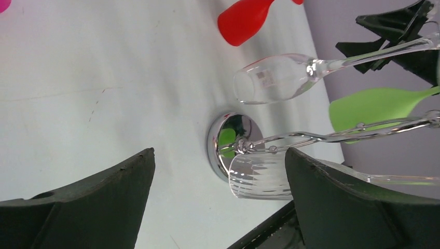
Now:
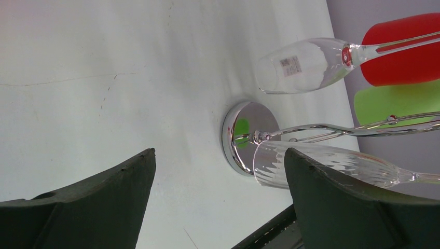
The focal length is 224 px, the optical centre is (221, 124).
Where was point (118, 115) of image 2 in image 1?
[105, 127]
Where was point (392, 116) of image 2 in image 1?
[360, 124]
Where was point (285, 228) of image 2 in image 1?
[271, 234]
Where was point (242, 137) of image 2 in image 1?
[228, 146]
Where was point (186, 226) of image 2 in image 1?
[172, 234]
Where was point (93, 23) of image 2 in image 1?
[83, 41]
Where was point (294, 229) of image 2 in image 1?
[280, 235]
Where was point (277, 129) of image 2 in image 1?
[261, 138]
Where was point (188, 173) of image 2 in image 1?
[174, 181]
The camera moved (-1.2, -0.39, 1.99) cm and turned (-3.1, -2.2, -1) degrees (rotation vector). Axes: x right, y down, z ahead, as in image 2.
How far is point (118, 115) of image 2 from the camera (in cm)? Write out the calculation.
In image 1: (105, 127)
Lens distortion: small
With the camera's turn undone = (105, 127) rotated by (3.1, 2.2, 1) degrees = (116, 113)
Parallax in x = 116 - 118 = -2 px, too small to triangulate
Estimated depth ≈ 29.4 cm
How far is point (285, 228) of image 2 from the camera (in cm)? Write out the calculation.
In image 1: (271, 234)
Lens distortion: small
With the camera's turn undone = (271, 234) rotated by (3.1, 2.2, 1) degrees = (277, 221)
Parallax in x = 277 - 285 = -8 px, too small to triangulate
Estimated depth ≈ 47.1 cm
